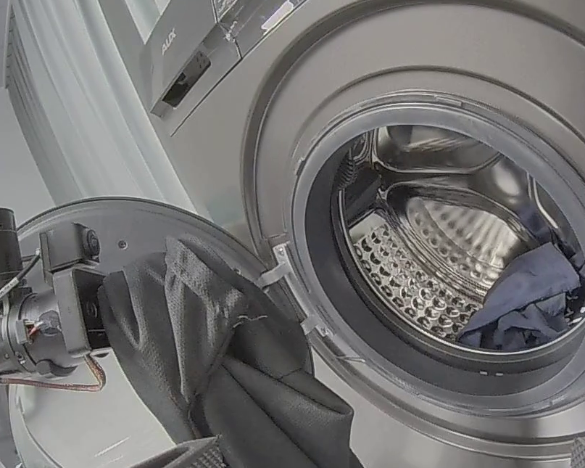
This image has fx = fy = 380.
**Question:** Can you tell me whether the surface at (275, 263) or the surface at (401, 219) is closer to the camera?
**Answer:** The surface at (275, 263)

**Question:** Give the depth of the surface at (287, 228) relative to the camera. In mm, please. Roughly is fine.
**Answer:** About 421 mm

**Question:** Depth reading at the surface at (292, 36) in mm? Roughly is fine.
**Answer:** About 282 mm

**Question:** What's the distance to the surface at (503, 421) from the camera position in mm? Roughly is fine.
**Answer:** About 321 mm

